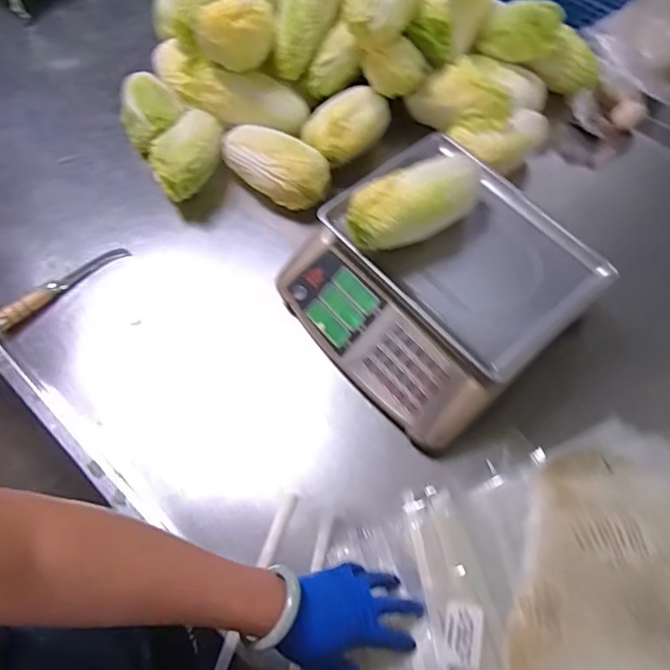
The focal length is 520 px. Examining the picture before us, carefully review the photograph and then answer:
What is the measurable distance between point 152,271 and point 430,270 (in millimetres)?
403

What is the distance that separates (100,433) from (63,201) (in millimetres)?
410

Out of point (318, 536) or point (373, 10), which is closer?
point (318, 536)

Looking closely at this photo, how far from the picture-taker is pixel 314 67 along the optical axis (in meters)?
0.80

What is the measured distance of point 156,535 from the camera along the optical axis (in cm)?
42.8

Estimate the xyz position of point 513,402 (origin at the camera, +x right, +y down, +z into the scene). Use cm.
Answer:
(22.0, 8.2, 62.3)

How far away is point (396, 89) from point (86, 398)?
2.102ft

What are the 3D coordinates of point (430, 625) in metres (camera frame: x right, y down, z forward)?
(0.101, 0.302, 0.538)

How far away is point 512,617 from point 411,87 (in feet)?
2.45

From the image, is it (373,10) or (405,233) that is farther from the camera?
(373,10)

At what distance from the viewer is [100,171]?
2.910ft

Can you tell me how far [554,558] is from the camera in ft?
1.79

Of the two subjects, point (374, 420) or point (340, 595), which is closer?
point (340, 595)

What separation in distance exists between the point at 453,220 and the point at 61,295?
55.1 cm

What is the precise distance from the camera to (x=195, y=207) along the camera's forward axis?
0.85m

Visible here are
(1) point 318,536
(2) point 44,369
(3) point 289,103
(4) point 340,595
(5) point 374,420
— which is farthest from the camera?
(3) point 289,103

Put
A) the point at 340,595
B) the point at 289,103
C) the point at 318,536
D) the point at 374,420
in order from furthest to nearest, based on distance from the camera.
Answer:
the point at 289,103 > the point at 374,420 > the point at 318,536 > the point at 340,595

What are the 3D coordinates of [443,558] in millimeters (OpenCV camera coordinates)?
(121, 245, 565)

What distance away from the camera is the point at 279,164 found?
2.478 feet

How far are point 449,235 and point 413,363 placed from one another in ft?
0.55

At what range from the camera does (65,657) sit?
42.3cm

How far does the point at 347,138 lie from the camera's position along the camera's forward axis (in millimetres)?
784

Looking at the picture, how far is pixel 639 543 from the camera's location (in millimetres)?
546
